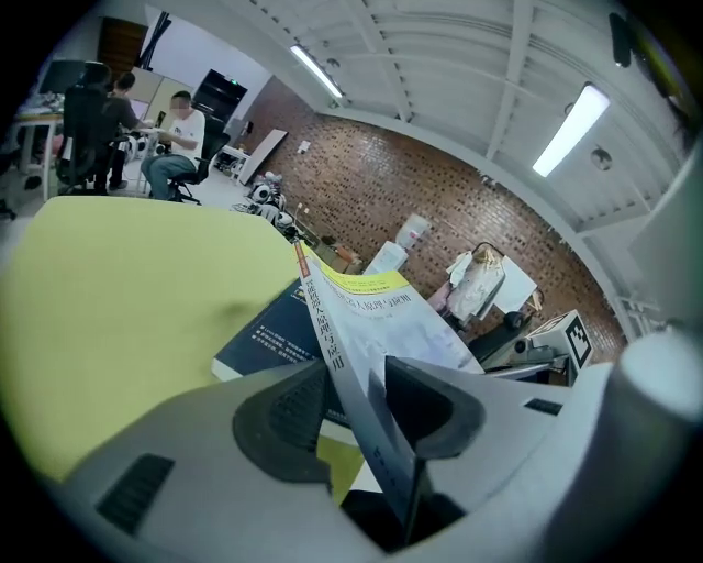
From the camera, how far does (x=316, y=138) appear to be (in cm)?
291.6

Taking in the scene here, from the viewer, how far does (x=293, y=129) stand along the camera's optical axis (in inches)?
125.82

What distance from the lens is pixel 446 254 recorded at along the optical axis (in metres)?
2.080

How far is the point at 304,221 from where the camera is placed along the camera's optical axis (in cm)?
307.1

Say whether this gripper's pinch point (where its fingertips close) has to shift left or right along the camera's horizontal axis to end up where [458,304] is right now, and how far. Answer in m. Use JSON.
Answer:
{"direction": "right", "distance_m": 1.115}

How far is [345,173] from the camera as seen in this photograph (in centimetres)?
266.7

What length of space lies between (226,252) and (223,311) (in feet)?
0.485

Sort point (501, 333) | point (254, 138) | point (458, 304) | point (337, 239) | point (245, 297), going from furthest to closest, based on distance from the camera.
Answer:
point (254, 138)
point (337, 239)
point (458, 304)
point (501, 333)
point (245, 297)

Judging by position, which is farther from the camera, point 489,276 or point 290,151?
point 290,151

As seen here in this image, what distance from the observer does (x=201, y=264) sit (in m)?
0.209

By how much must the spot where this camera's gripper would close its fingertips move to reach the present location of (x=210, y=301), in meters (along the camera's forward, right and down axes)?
(0.068, -0.198, -0.024)

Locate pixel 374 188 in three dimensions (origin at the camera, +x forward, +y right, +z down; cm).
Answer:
(246.4, 31.6, -146.4)

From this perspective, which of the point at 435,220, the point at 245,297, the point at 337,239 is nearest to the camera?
the point at 245,297

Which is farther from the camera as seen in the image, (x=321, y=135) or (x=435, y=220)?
(x=321, y=135)

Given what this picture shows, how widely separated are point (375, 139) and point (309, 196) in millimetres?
1624

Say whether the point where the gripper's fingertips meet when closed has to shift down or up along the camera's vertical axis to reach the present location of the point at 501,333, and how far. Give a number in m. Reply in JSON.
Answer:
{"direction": "down", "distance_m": 0.439}

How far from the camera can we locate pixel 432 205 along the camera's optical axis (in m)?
2.107

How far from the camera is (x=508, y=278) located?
4.628 ft

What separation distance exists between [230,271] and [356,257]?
2.237 metres

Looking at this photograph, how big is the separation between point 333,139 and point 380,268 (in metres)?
2.856

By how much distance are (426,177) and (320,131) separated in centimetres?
262.0

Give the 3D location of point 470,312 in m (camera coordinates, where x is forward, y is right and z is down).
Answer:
(1.478, 1.186, 0.339)

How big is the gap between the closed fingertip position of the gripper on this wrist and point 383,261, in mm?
2101

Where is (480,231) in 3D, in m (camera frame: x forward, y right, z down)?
(1.850, 1.672, -0.639)

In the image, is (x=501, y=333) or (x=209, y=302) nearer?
(x=209, y=302)

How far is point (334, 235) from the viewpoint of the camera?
2.812 meters

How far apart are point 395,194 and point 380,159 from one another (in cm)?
70.7
